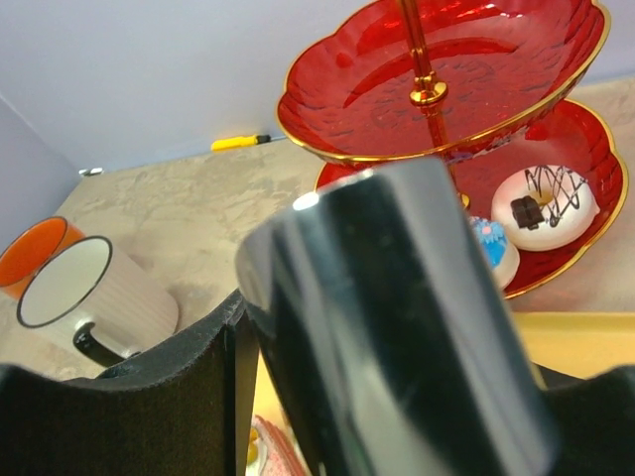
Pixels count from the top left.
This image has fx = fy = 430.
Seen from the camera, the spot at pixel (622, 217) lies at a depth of 29.2cm.
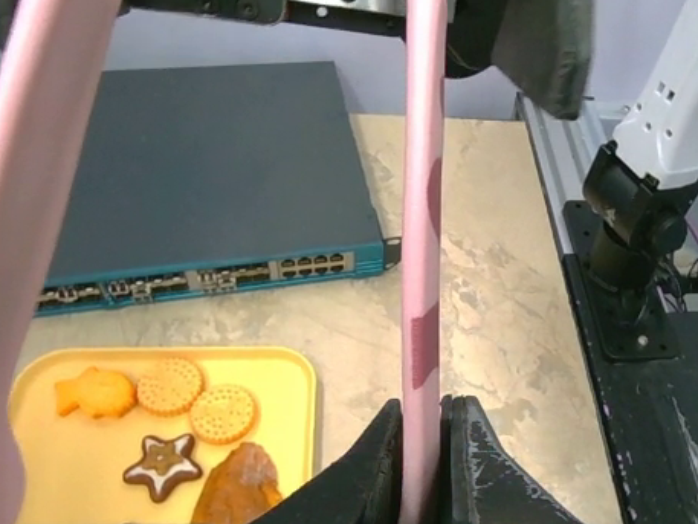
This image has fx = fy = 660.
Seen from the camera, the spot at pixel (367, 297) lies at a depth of 60.0cm.
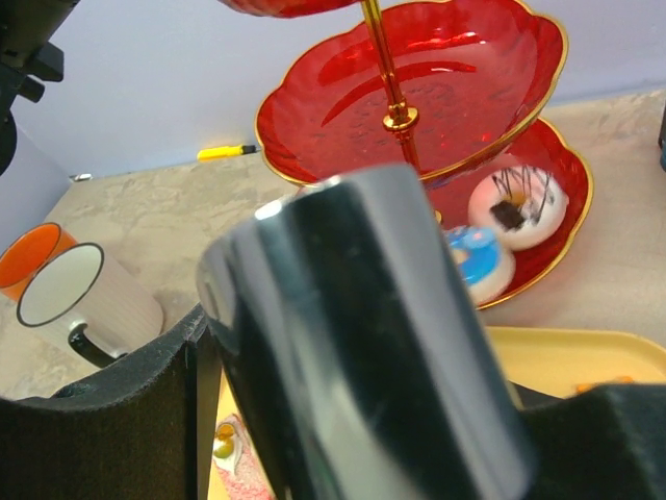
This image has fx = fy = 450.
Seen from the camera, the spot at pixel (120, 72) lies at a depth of 57.5cm.
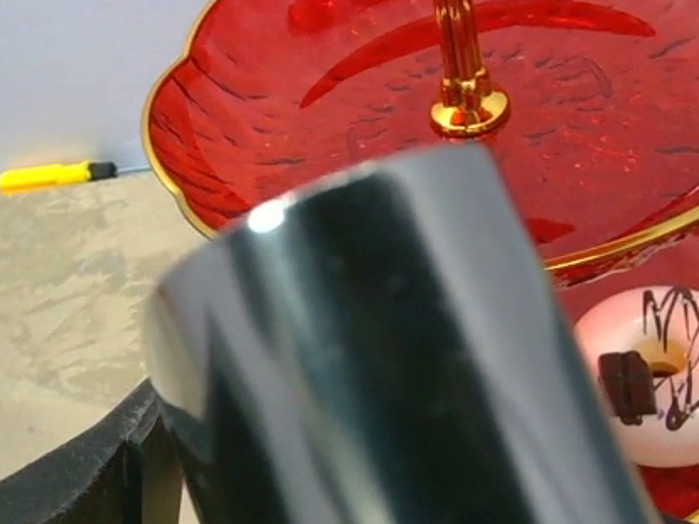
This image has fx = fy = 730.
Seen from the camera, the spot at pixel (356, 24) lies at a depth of 26.9cm.
